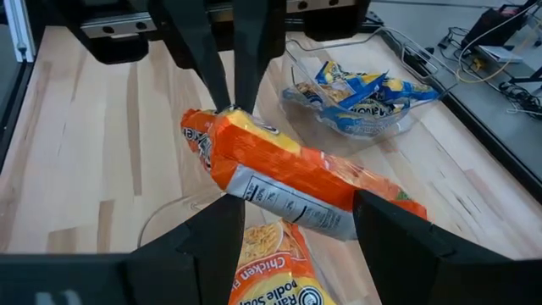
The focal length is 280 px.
For alignment with the packet near (300, 182), what lateral step should the arm take?
left by 0.001 m
The packet near (300, 182) is how far from the camera?
0.104 m
